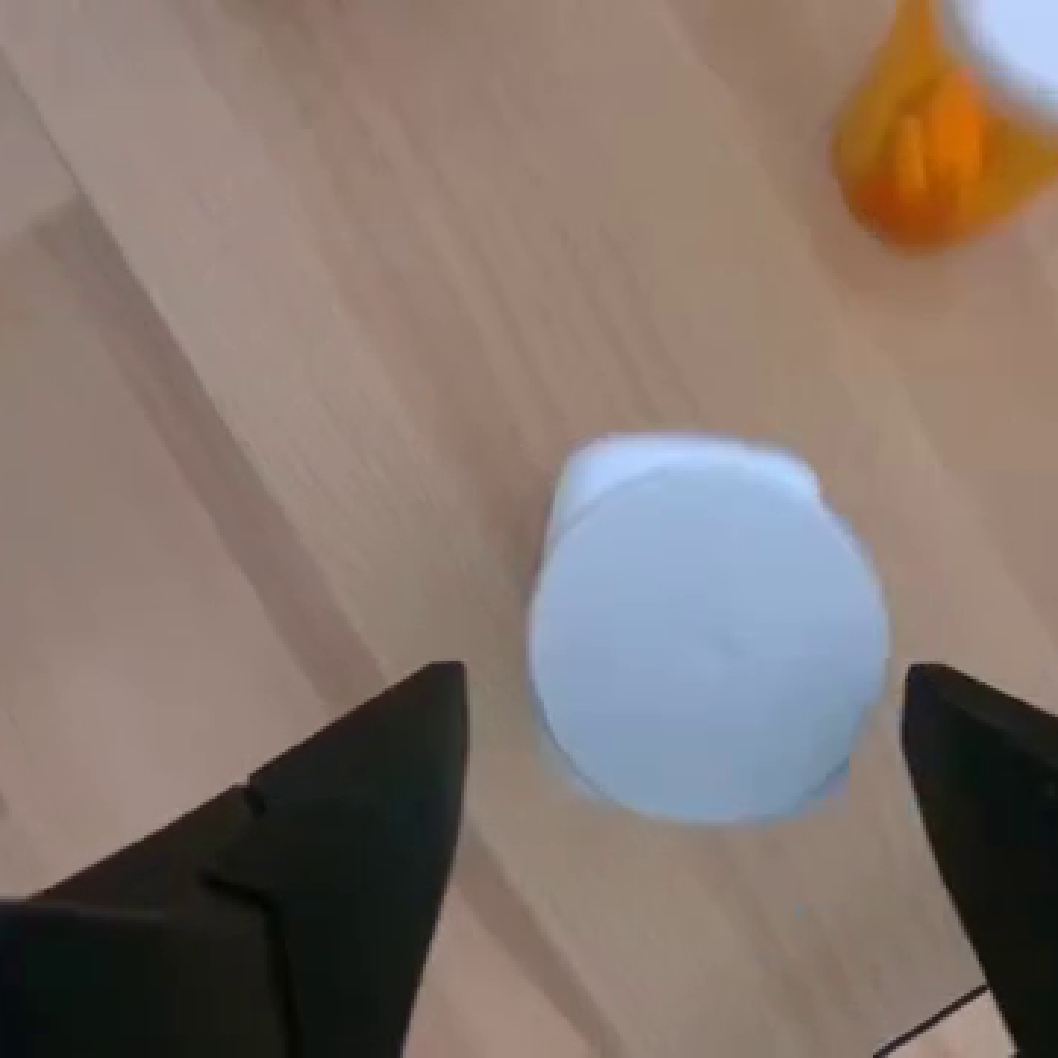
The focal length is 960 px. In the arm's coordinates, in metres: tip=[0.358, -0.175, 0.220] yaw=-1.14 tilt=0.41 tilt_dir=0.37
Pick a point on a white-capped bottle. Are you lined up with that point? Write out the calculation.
White-capped bottle: at (703, 624)
Going straight down, the gripper lands at: (702, 700)
Error right in the picture: about -0.001 m
Error up in the picture: about 0.009 m
Picture right, in the arm's axes = (cos(yaw), sin(yaw)) = (cos(-1.14), sin(-1.14)) = (0.418, -0.909)
Picture up, in the arm's axes = (-sin(yaw), cos(yaw)) = (0.909, 0.418)
Move = error right * picture right + error up * picture up = -0.001 * (0.418, -0.909) + 0.009 * (0.909, 0.418) = (0.008, 0.005) m
Goal = tip + move = (0.358, -0.175) + (0.008, 0.005) = (0.366, -0.170) m
Length of the move = sqrt(0.008^2 + 0.005^2) = 0.009 m
Lined up (within 0.02 m)? 0.009 < 0.02, so yes
